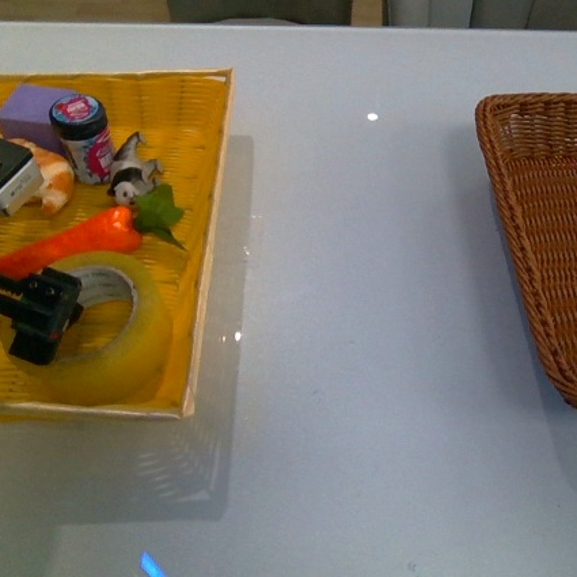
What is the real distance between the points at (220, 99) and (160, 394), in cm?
33.1
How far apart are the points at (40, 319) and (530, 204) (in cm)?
43.8
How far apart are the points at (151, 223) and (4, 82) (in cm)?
28.5
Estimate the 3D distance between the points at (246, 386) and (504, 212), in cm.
26.3
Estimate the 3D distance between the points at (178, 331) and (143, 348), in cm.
2.8
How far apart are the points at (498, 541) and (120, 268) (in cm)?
35.1
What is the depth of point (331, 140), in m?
0.673
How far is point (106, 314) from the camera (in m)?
0.439
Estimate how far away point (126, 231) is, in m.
0.479
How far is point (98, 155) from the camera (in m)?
0.531
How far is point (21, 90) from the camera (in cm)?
56.6
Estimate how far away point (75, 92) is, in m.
0.519
